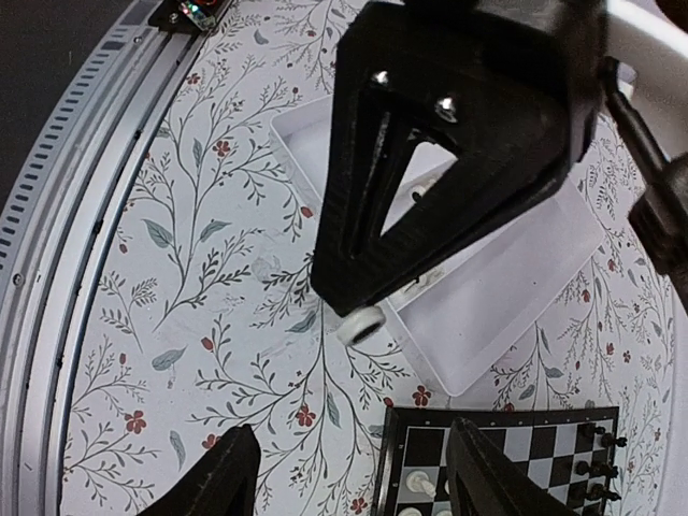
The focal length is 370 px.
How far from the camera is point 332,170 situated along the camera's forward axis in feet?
0.336

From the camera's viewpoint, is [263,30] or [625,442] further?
[263,30]

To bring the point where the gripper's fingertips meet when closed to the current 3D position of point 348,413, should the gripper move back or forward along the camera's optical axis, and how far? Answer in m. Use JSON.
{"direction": "forward", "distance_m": 0.172}

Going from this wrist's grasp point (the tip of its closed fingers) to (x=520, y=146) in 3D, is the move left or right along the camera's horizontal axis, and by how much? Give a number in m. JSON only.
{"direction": "right", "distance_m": 0.035}

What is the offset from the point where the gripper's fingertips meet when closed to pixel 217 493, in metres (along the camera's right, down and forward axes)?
(-0.030, 0.001, -0.027)

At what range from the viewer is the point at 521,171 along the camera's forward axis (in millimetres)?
75

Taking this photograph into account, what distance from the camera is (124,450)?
0.707ft

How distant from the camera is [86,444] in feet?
0.683

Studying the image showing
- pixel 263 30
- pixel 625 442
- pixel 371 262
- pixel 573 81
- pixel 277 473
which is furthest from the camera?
pixel 263 30

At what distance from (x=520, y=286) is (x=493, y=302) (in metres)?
0.039

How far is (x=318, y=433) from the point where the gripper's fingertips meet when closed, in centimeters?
18.3

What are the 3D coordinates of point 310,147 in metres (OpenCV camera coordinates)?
(-0.032, -0.097, 0.319)

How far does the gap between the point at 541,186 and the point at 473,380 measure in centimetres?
23.2

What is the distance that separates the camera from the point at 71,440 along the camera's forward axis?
205 millimetres

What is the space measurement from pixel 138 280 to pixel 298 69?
0.841 feet

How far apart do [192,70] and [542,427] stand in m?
0.484

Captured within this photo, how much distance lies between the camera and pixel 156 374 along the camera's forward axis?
0.239 meters

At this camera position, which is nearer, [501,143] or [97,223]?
[501,143]

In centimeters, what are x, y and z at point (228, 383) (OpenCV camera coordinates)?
(-8.7, 9.5, 25.1)

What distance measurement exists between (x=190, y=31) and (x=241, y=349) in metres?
0.334

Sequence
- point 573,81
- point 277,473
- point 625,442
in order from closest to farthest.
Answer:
point 573,81 < point 277,473 < point 625,442

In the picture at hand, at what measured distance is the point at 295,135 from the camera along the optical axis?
0.319 metres

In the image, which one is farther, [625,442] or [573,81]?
[625,442]

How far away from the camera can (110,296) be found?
24.5 cm

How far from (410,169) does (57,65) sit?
1.330 ft

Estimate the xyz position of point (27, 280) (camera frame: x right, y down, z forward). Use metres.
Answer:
(-0.267, 0.021, 0.227)

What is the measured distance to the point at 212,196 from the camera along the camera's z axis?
28.8 cm
